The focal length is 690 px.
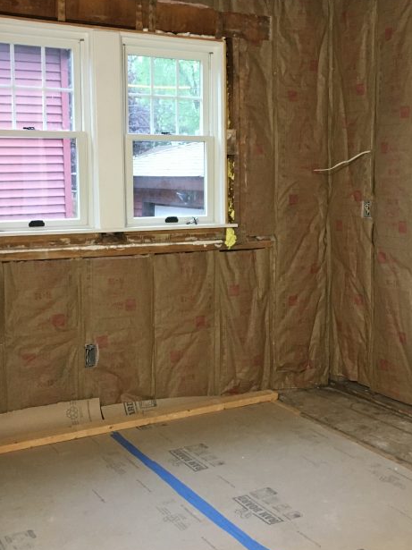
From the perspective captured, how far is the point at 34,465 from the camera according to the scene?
148 inches

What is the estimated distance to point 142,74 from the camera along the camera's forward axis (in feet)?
14.1

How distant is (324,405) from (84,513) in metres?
1.98

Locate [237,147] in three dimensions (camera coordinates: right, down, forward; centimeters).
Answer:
(21, -85, 457)

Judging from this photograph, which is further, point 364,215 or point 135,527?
point 364,215

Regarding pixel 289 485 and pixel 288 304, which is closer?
pixel 289 485

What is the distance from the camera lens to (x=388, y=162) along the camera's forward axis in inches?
174

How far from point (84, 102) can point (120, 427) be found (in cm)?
195

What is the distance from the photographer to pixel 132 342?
4.41 metres

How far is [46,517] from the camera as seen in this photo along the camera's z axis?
10.4ft

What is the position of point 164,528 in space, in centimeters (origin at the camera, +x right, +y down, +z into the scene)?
(-18, 109, 306)

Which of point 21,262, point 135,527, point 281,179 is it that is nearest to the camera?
point 135,527

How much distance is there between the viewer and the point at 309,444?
13.0 feet

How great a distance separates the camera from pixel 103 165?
418 centimetres

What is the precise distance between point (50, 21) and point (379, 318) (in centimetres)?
276

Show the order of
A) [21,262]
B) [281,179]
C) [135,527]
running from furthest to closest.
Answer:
[281,179]
[21,262]
[135,527]

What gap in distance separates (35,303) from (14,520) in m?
1.33

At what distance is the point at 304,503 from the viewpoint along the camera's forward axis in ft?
10.7

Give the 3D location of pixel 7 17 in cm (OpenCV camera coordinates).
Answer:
(-110, -143, 385)

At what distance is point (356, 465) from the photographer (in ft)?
12.0

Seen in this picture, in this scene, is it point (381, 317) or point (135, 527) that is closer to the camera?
point (135, 527)

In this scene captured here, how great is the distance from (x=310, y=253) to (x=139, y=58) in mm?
1784

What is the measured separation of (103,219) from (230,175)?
93 cm
